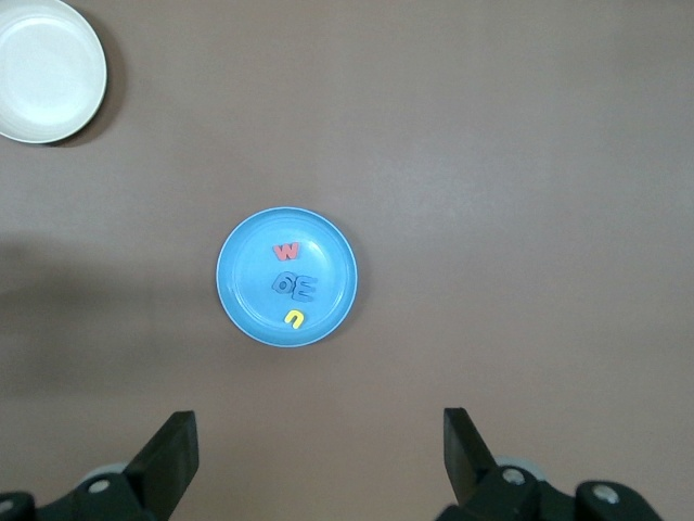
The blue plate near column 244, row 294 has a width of 19.8 cm.
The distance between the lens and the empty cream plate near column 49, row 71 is 58.4 cm.
